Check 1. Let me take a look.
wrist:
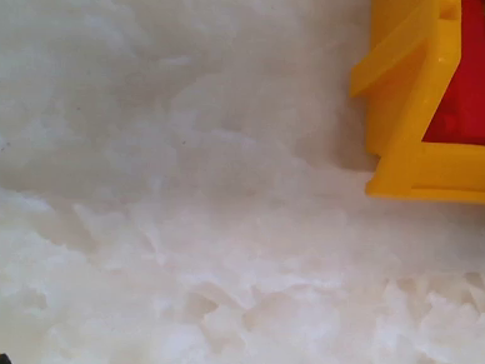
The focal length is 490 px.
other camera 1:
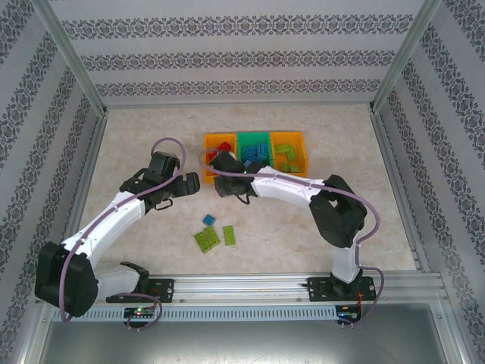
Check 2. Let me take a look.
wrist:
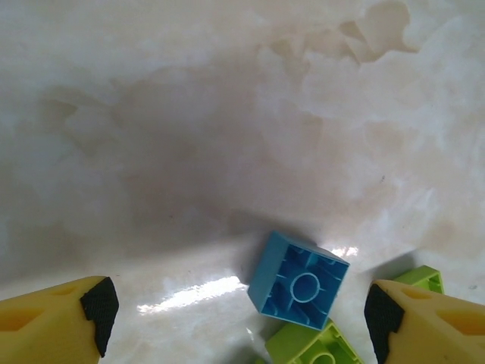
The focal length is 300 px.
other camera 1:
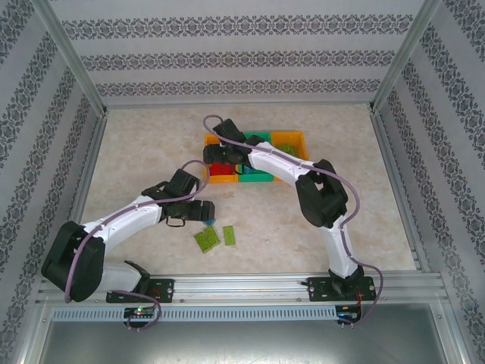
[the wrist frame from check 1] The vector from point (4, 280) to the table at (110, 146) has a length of 2.7 inches.
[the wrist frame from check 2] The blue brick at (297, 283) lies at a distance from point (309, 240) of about 1.0 inches.
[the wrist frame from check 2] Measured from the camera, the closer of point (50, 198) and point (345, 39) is point (50, 198).
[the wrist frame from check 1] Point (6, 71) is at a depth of 8.2 inches.
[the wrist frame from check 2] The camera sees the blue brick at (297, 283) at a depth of 5.1 inches.
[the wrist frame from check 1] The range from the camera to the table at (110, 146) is 8.3 inches.
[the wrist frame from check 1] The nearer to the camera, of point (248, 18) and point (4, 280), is point (4, 280).
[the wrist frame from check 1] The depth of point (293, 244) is 8.7 inches.
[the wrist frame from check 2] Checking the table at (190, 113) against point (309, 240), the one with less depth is the table at (190, 113).
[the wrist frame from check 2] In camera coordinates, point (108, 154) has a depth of 4.8 inches.
